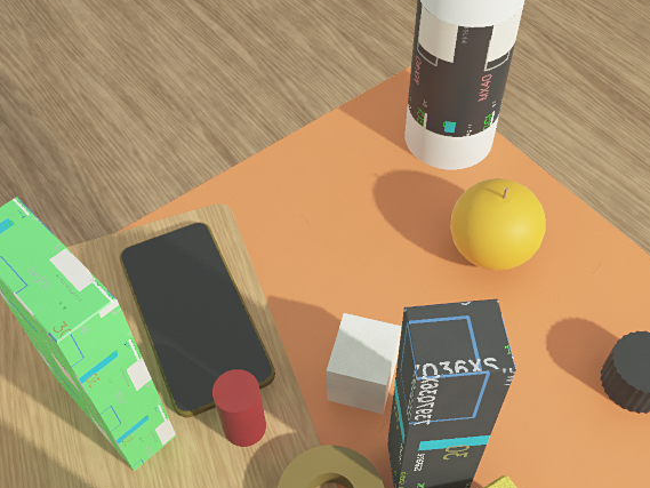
Operator: Who's closer to the camera, the box near (x=447, y=396) or the cap near (x=642, y=372)? Reply in plain English.
Robot: The box is closest.
Operator: Estimate the camera's range to the phone near (x=193, y=316). (in m) Reply in plain English.
Robot: 0.592 m.
Operator: Camera distance of the point at (x=482, y=365)? (in m) Reply in plain English.
Robot: 0.376 m from the camera.
